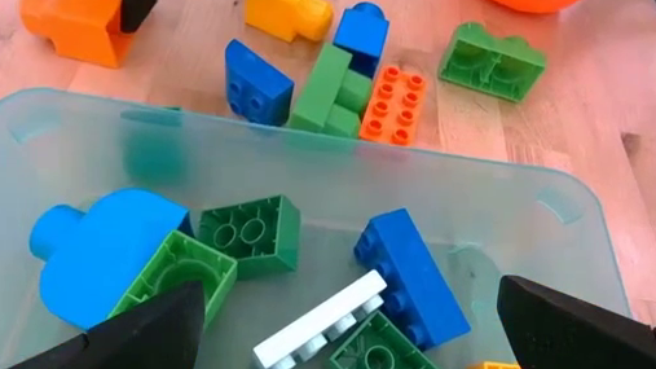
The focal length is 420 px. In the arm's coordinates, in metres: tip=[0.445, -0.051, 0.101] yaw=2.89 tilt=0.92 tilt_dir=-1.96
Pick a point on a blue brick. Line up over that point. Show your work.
Blue brick: at (423, 311)
Going straight down, the gripper lands at: (302, 361)
Gap right in the picture ≈ 0.051 m
Gap up in the picture ≈ 0.021 m
Picture right, in the arm's axes = (cos(yaw), sin(yaw)) = (cos(2.89), sin(2.89)) = (-0.969, 0.249)
Picture up, in the arm's axes = (-sin(yaw), cos(yaw)) = (-0.249, -0.969)
Move = gap right × picture right + gap up × picture up = 0.051 × (-0.969, 0.249) + 0.021 × (-0.249, -0.969) = (-0.055, -0.008) m
Goal = tip + move = (0.445, -0.051) + (-0.055, -0.008) = (0.390, -0.059) m
Distance to move = √((-0.055)² + (-0.008)²) = 0.056 m
Lined up to begin with (within 0.02 m)? 0.056 ≥ 0.02, so no
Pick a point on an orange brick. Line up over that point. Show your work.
Orange brick: at (393, 108)
Going straight down, the gripper lands at: (302, 361)
Gap right in the picture ≈ 0.053 m
Gap up in the picture ≈ 0.151 m
Picture right, in the arm's axes = (cos(yaw), sin(yaw)) = (cos(2.89), sin(2.89)) = (-0.969, 0.249)
Picture up, in the arm's axes = (-sin(yaw), cos(yaw)) = (-0.249, -0.969)
Move = gap right × picture right + gap up × picture up = 0.053 × (-0.969, 0.249) + 0.151 × (-0.249, -0.969) = (-0.089, -0.133) m
Goal = tip + move = (0.445, -0.051) + (-0.089, -0.133) = (0.356, -0.184) m
Distance to move = √((-0.089)² + (-0.133)²) = 0.160 m
Lined up to begin with (within 0.02 m)? 0.160 ≥ 0.02, so no
